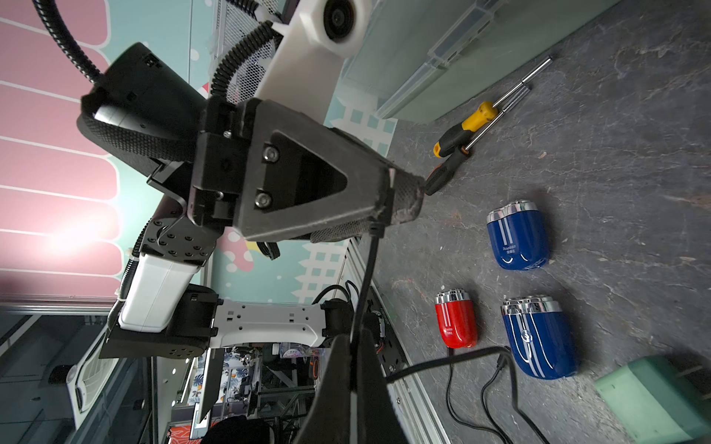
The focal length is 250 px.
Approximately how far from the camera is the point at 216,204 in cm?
13.7

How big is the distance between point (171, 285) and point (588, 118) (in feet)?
1.55

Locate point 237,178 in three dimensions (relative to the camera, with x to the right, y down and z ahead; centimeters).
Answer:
(-6.0, -1.8, 13.4)

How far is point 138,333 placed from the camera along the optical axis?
0.33 metres

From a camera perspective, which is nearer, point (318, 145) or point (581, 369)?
point (318, 145)

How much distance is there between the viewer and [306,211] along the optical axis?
11.2 centimetres

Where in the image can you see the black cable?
(366, 277)

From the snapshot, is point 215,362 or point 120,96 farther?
point 215,362

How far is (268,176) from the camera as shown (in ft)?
0.40

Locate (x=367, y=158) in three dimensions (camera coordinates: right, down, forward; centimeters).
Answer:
(0.7, -2.1, 10.1)

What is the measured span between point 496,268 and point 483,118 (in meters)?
0.19

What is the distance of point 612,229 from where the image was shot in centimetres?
22.2

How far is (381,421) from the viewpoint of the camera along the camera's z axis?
6.0cm

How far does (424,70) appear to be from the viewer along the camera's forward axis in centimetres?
32.6

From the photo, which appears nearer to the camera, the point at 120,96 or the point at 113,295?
the point at 120,96

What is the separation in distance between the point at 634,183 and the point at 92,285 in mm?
1085

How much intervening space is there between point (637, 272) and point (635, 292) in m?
0.02

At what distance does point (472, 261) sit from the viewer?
36.0 cm
